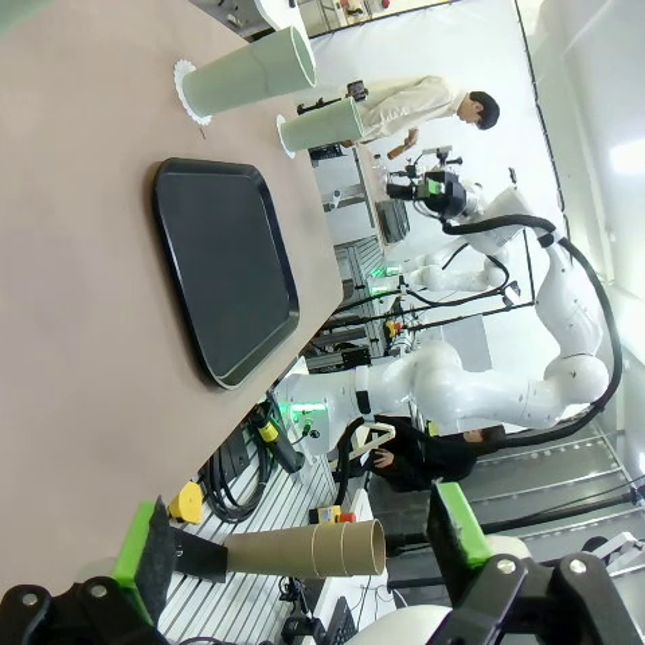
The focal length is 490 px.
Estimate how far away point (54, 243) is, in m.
0.32
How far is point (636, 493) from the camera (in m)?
2.48
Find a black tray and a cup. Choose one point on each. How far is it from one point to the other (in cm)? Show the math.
Black tray: at (212, 207), depth ≈ 59.7 cm
Cup: at (276, 66), depth ≈ 54.0 cm
Offset across the image ≈ 18.7 cm
Depth offset = 59.7 - 54.0 = 5.7 cm
Distance = √(offset across the image² + depth offset²) = √(18.7² + 5.7²) = 19.5 cm
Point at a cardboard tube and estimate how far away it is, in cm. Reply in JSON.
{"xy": [362, 536], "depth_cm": 64.8}
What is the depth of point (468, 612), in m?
0.09
